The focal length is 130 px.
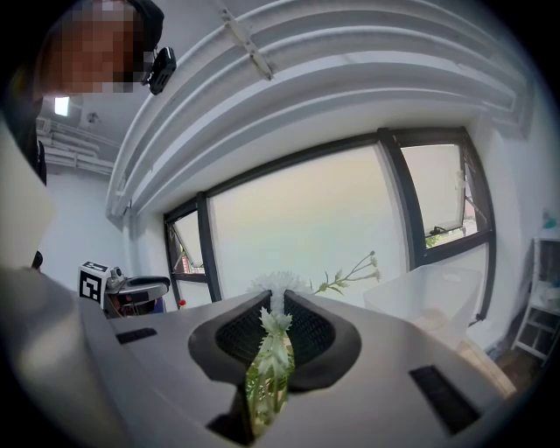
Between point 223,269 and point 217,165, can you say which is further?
point 223,269

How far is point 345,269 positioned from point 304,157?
814mm

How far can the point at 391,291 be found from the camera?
0.335 m

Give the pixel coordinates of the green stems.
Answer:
(267,381)

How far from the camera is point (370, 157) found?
0.741 meters

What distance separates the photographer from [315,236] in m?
0.878

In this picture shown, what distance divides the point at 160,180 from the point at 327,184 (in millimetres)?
1574

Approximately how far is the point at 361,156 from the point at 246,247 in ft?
3.657

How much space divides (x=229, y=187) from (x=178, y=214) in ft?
2.612

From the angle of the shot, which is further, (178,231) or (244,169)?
(178,231)

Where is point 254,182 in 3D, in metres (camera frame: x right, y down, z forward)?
(-0.215, -0.364, 1.056)

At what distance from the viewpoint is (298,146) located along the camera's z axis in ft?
2.603

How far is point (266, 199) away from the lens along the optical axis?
101.4 cm

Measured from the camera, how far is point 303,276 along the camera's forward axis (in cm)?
90.4

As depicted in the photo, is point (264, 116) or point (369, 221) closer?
point (264, 116)

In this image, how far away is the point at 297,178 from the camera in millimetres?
927

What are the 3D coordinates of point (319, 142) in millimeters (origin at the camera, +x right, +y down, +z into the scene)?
(262, -557, 770)

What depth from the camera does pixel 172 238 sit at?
58.73 inches
